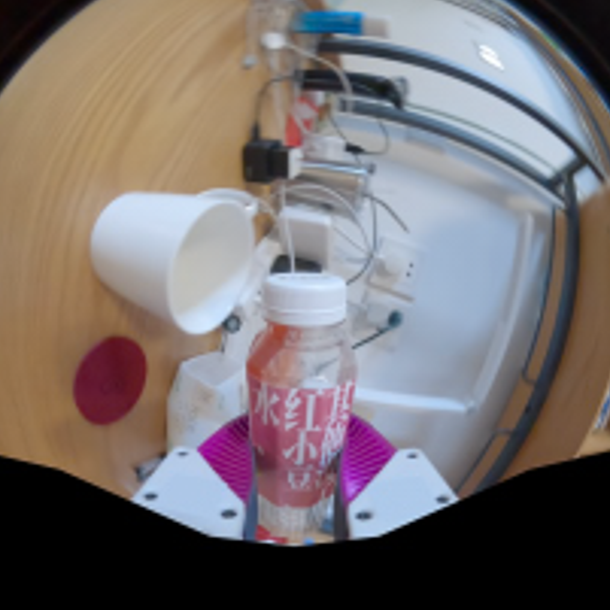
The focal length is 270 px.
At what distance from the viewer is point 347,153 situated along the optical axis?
399mm

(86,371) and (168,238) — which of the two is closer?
(168,238)

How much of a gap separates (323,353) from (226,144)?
22.5 cm

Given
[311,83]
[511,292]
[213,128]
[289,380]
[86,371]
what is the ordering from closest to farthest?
[289,380] → [86,371] → [213,128] → [311,83] → [511,292]

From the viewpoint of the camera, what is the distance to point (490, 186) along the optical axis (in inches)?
14.57

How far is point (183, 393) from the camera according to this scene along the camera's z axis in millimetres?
252

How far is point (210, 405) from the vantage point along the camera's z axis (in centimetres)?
25.5

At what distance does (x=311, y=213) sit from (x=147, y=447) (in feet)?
1.14

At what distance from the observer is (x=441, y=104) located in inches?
14.89

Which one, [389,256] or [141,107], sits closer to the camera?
[141,107]

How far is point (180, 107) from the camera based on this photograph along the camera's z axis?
0.471ft

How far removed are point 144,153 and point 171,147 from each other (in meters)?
0.03

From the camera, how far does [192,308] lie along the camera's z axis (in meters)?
0.15

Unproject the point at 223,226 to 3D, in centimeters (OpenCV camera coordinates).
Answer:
(-5.1, -4.9, 15.5)

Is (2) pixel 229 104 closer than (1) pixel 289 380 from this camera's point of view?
No

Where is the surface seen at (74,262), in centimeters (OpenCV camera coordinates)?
(-14.2, -2.7, 11.5)

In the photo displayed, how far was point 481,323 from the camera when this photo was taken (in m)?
0.39

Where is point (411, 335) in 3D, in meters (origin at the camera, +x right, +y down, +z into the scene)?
(0.177, 0.050, 0.416)

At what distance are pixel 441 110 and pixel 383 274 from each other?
38.1 centimetres

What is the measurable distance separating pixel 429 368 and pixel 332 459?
0.36 m

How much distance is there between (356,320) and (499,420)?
368mm

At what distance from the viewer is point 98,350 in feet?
0.49

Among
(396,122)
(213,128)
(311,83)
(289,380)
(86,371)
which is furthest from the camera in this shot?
(396,122)
